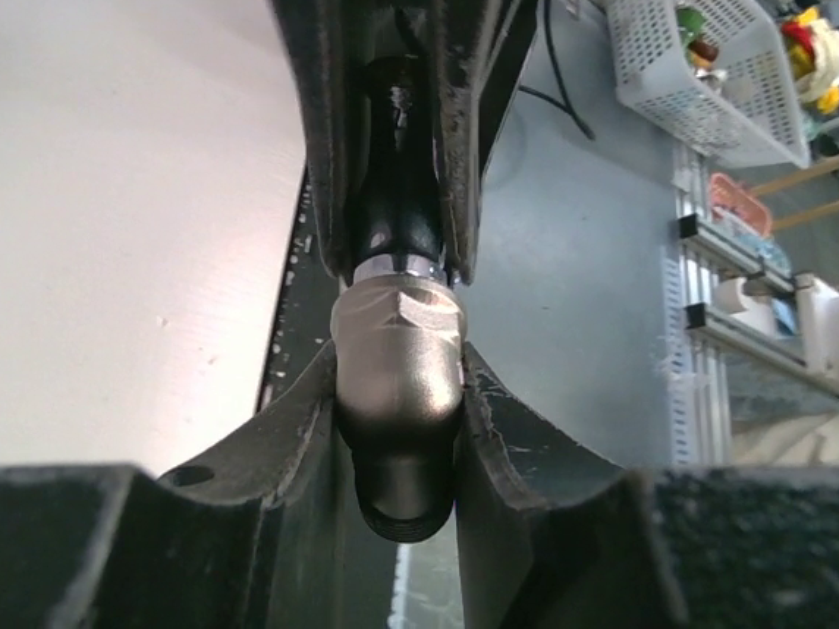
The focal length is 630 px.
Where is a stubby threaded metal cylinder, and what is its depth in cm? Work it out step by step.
Pixel: (399, 320)
Opposite edges: (387, 538), (400, 274)
Size in the image = √((400 - 387)² + (538 - 274)²) = 264 px
Real size ≈ 4.7 cm
Depth = focal length × real size / size in the image = 630 × 4.7 / 264 = 11.2 cm
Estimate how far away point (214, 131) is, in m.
0.445
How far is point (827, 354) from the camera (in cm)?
88.4
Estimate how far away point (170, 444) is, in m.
0.373
